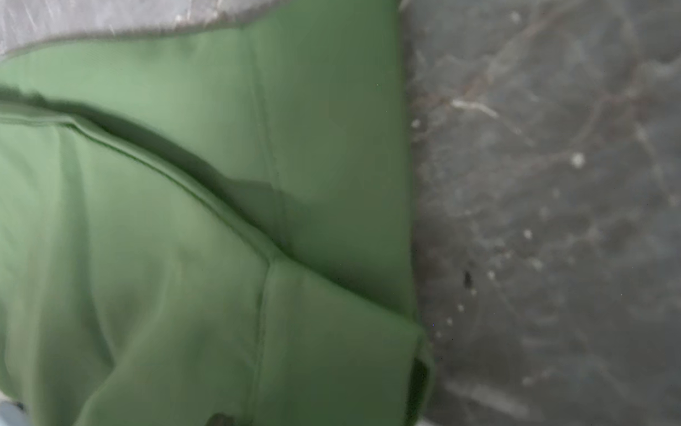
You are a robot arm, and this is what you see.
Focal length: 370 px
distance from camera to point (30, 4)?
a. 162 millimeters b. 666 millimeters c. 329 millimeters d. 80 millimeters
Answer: a.
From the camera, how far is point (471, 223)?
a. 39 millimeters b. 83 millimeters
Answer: b.
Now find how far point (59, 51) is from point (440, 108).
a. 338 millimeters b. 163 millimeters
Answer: b.
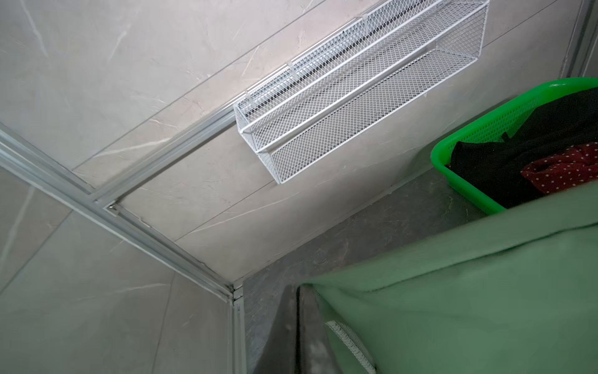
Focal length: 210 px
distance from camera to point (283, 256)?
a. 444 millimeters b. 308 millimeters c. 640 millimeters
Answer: c.
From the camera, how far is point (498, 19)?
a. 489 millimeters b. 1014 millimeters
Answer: a.
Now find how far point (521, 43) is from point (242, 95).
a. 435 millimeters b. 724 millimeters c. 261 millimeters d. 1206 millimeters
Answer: b.
